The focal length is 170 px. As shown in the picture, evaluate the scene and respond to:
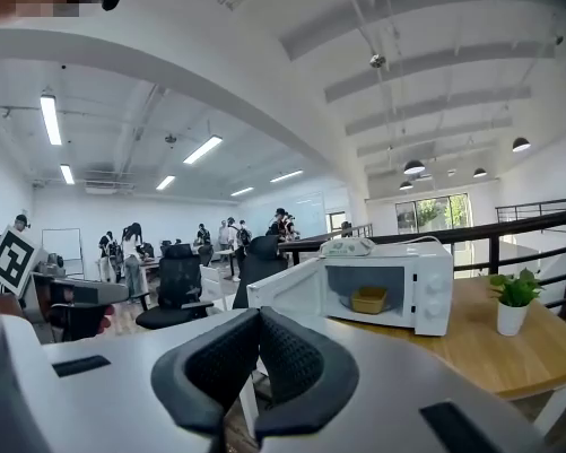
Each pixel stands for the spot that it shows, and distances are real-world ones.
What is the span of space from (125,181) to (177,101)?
11.365 ft

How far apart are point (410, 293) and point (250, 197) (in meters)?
5.896

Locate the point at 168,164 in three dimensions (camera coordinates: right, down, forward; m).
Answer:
(-3.362, -1.868, 4.227)

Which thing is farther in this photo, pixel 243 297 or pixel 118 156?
pixel 118 156

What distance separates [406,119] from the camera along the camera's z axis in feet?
10.806

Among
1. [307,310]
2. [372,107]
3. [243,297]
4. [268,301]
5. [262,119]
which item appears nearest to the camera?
[268,301]

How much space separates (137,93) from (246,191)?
4.528m

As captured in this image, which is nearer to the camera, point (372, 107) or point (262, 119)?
point (262, 119)

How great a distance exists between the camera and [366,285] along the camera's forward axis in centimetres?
65.6

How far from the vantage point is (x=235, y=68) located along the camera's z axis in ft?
3.425

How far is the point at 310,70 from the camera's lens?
7.423ft

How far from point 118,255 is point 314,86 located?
17.226ft

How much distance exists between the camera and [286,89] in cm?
173.2

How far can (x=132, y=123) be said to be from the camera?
6.935 feet

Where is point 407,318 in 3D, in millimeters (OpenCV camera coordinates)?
(404, 290, 454)

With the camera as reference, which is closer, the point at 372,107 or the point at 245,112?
the point at 245,112

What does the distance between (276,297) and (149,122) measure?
395.7cm

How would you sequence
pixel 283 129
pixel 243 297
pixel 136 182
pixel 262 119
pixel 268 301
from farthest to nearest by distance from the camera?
pixel 136 182 > pixel 283 129 > pixel 262 119 > pixel 243 297 > pixel 268 301

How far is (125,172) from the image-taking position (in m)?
3.654

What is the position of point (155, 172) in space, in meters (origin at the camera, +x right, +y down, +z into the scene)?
(-4.074, -1.762, 4.447)

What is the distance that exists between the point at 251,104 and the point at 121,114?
9.135 ft

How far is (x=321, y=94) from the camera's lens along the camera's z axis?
2893 mm

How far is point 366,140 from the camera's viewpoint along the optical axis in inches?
177.27
